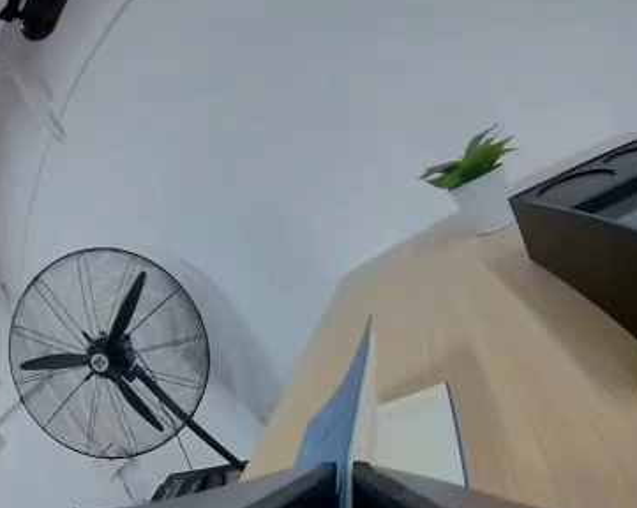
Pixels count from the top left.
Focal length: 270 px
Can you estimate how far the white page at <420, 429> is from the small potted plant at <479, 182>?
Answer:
~38.2 centimetres.
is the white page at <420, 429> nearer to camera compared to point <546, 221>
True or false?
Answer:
True.
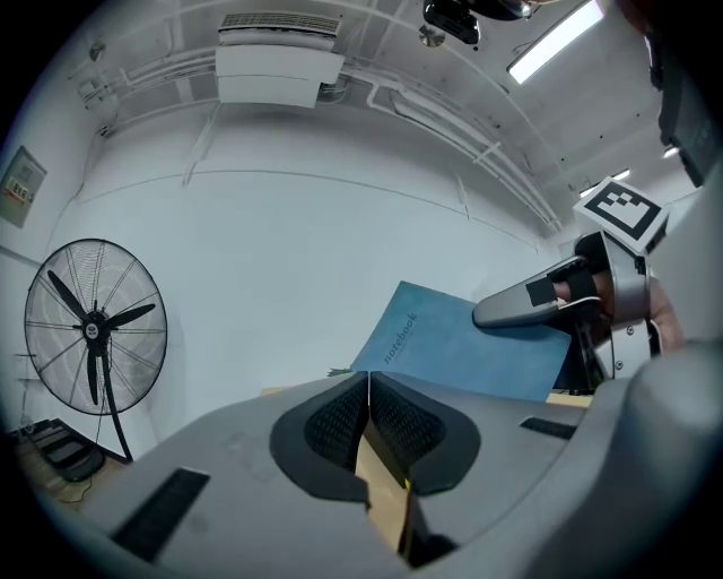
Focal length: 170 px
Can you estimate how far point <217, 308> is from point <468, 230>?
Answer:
~218.1 centimetres.
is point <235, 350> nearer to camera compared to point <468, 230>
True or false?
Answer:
True.
